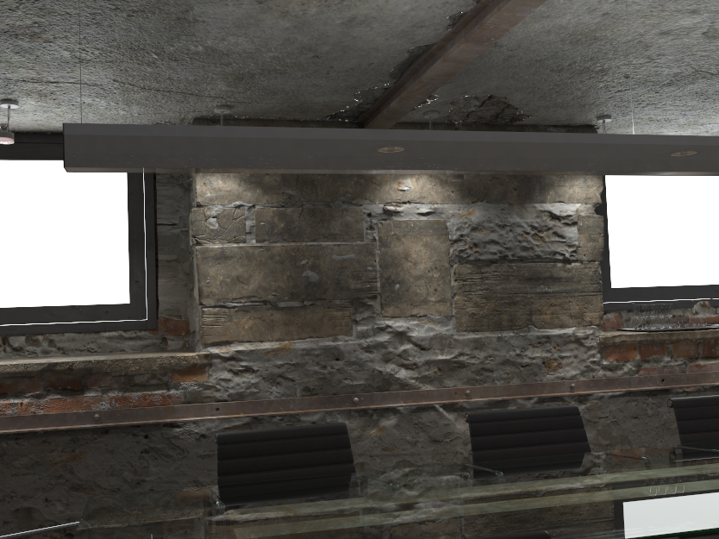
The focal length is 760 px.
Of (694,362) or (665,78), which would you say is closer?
(665,78)

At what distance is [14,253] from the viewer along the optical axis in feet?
11.9

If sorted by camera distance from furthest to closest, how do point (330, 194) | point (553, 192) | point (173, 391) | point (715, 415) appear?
point (553, 192) → point (330, 194) → point (173, 391) → point (715, 415)

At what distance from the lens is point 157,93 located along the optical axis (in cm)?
309

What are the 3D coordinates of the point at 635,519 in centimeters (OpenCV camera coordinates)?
(68, 61, 190)

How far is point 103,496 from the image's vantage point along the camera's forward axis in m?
2.30

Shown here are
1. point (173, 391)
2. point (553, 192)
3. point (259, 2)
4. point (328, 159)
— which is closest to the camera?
point (328, 159)

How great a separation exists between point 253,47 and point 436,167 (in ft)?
2.85

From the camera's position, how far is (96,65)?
8.89 ft

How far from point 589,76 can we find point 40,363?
8.46 feet

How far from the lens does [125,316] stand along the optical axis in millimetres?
3708

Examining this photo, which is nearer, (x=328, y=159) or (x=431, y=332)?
(x=328, y=159)

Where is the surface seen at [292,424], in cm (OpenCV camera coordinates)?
(-31, 72, 352)

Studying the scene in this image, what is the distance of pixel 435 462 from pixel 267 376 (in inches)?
36.1

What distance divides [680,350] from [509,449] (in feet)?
5.28

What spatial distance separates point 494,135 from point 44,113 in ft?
6.95

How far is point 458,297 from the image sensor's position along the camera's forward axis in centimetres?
376

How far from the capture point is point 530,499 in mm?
2114

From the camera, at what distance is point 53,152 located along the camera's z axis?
3.67m

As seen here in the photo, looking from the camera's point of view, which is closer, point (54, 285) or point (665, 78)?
point (665, 78)

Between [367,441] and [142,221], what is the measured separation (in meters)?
1.53

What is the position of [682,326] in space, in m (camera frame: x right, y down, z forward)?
(1.75, 0.31, 4.18)

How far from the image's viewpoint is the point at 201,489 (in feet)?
7.73
